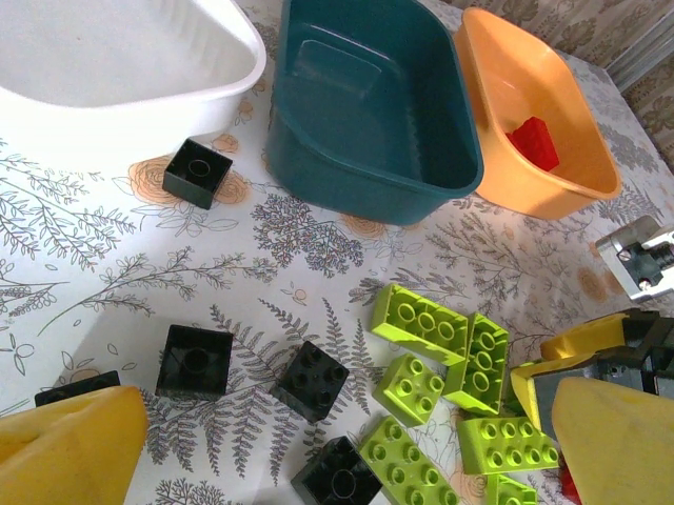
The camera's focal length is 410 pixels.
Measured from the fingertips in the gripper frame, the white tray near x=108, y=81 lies 16.2 centimeters left, 5.6 centimeters up and 23.2 centimeters forward.
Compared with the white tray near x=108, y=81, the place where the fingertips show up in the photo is lower.
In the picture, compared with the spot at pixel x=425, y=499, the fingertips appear higher.
